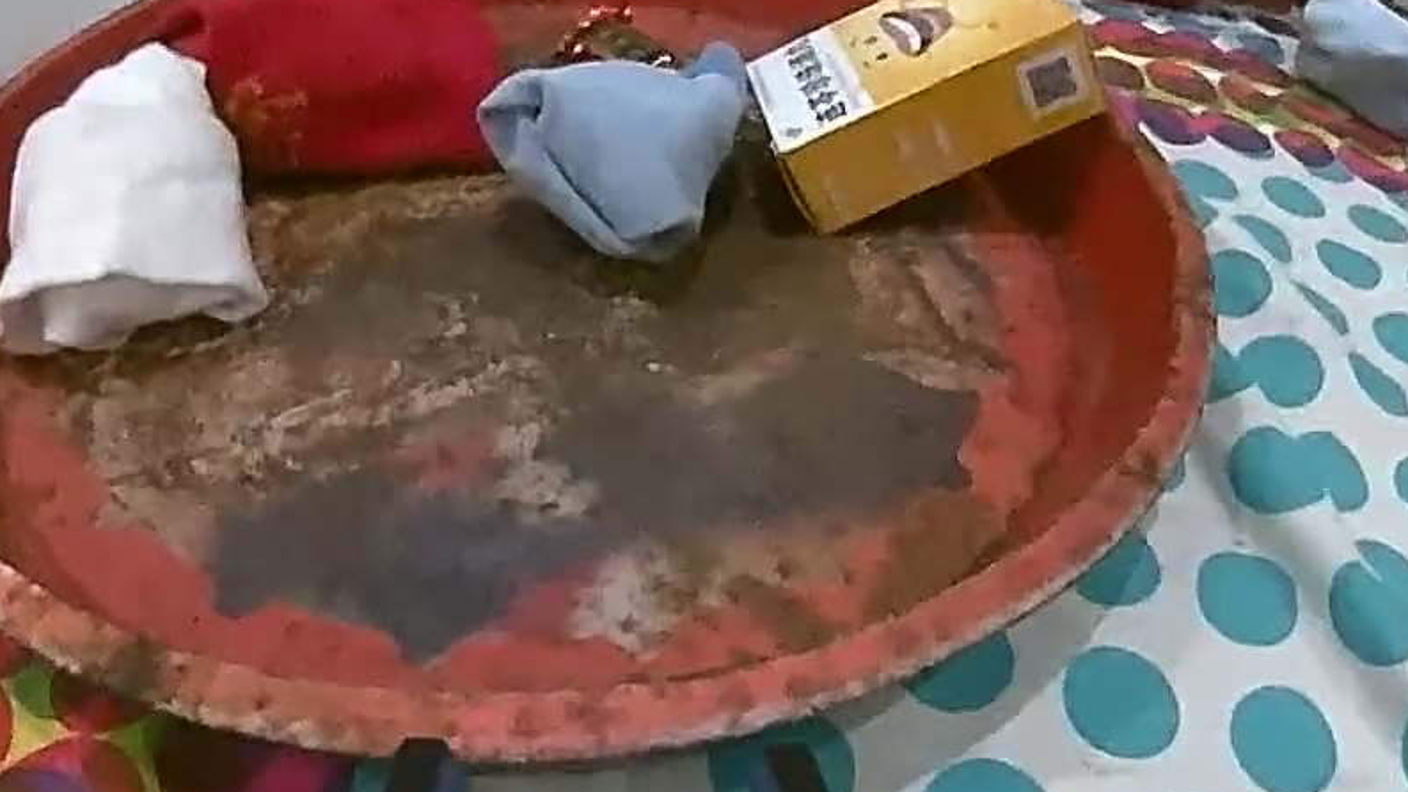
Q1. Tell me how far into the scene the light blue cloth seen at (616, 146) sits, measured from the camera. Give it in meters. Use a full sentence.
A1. Along the camera's viewing axis, the light blue cloth seen at (616, 146) is 0.242 meters out.

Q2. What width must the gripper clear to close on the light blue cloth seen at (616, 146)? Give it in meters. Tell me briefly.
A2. The light blue cloth seen at (616, 146) measures 0.054 meters across.

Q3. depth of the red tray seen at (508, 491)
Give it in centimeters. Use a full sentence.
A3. The red tray seen at (508, 491) lies at roughly 21.8 centimeters from the camera.

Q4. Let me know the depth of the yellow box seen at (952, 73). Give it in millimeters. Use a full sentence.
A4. Looking through the camera, the yellow box seen at (952, 73) is about 243 millimeters away.

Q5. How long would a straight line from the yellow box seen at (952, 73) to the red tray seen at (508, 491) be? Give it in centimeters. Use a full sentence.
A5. Between the yellow box seen at (952, 73) and the red tray seen at (508, 491), the distance is 14.7 centimeters.

